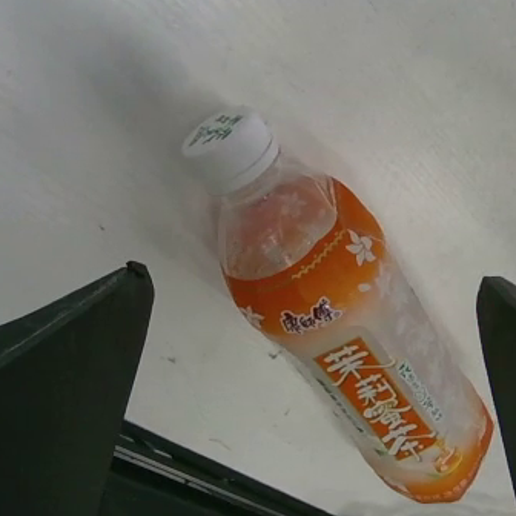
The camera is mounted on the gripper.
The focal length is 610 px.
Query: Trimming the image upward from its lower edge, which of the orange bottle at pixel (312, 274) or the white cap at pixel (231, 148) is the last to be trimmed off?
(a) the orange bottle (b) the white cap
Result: b
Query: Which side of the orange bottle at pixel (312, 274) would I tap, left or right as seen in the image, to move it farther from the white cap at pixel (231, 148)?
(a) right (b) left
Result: b
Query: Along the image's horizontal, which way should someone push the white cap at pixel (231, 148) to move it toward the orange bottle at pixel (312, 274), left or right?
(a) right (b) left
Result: a
